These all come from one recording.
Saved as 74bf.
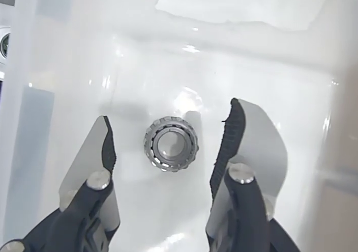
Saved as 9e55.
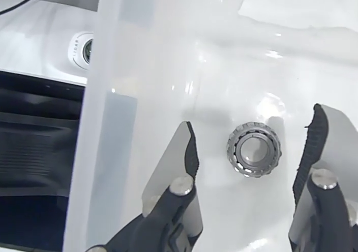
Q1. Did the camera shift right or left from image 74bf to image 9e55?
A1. left

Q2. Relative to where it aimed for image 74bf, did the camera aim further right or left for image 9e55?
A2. left

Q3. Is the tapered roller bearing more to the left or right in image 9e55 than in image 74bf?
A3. right

